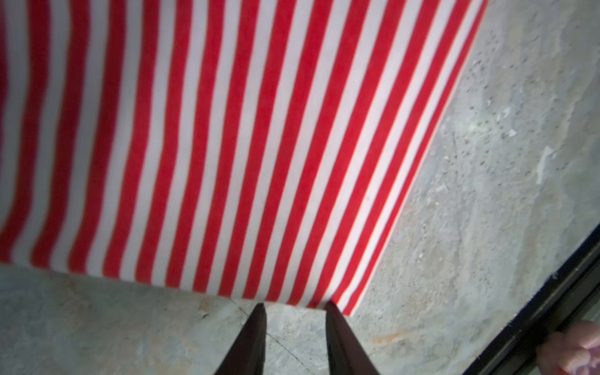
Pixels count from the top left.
The depth at the spot at pixel (443,222) is 0.132 metres.
Seen from the camera, of the spot at pixel (423,359) and the spot at pixel (251,278) the further one is the spot at pixel (423,359).
Measured from the camera, the spot at pixel (178,305) is 0.116 metres away.
As for the spot at pixel (537,229) and the spot at pixel (183,182), the farther away is the spot at pixel (537,229).
